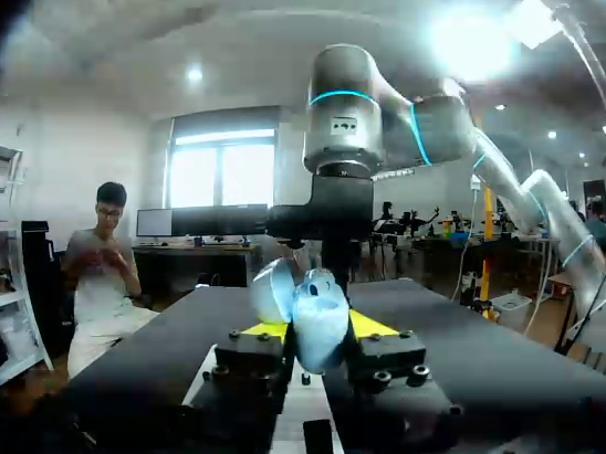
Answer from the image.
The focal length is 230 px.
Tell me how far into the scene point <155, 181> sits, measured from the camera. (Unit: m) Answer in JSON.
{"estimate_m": 2.7}

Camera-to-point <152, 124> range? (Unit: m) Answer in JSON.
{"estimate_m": 2.6}

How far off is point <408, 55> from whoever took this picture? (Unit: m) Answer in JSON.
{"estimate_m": 1.7}

